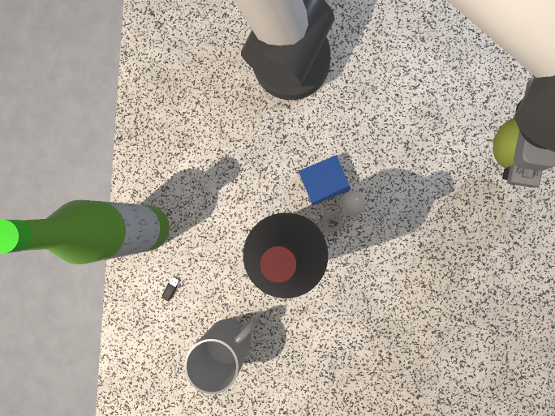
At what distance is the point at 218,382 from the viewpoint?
1.864ft

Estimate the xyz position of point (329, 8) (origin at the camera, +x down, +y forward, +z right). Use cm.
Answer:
(-26.7, 52.4, 7.0)

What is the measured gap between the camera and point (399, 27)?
0.630 metres

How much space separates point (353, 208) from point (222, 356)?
12.40 inches

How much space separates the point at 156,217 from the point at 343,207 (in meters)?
0.287

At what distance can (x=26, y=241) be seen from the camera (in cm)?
37.1

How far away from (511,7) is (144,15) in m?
0.614

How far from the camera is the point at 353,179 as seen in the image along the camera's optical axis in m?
0.631

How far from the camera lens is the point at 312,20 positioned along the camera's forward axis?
0.513 metres

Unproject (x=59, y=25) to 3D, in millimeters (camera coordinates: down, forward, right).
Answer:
(-662, 1466, -788)

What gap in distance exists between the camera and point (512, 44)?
0.780 feet

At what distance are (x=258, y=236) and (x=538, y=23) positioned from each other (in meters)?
0.273

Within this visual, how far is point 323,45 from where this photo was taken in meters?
0.606

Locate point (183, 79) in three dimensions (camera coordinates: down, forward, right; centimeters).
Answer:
(-21.4, 66.2, -15.5)

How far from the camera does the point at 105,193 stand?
56.44 inches

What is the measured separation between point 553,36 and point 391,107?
415 millimetres

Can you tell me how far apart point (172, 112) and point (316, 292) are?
378mm

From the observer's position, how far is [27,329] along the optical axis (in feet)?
4.750
